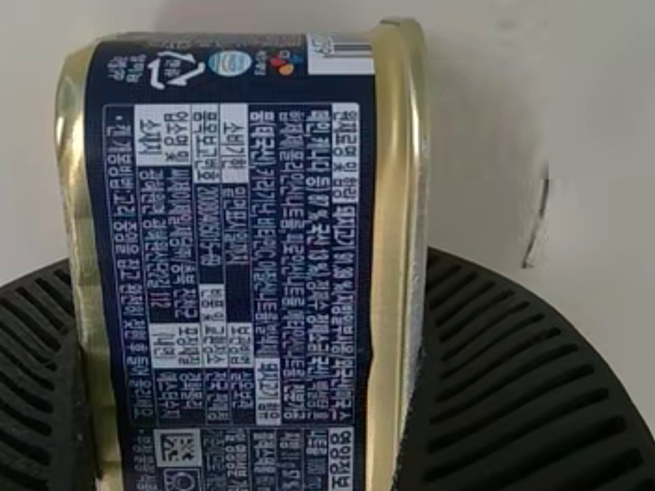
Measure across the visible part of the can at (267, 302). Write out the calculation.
True size: about 4.5 cm
Opposite edges: (78, 312), (420, 295)
Size in pixels = sqrt((420 - 78)^2 + (312 - 295)^2) = 342 px
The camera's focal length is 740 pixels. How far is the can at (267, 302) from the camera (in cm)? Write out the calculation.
Depth = focal length * true size / size in pixels = 740 * 4.5 / 342 = 9.7 cm
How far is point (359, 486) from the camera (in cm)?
11.5
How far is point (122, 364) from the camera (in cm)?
10.1
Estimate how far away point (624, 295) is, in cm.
17.1
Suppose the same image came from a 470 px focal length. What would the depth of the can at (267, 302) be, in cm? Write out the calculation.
Depth = focal length * true size / size in pixels = 470 * 4.5 / 342 = 6.2 cm
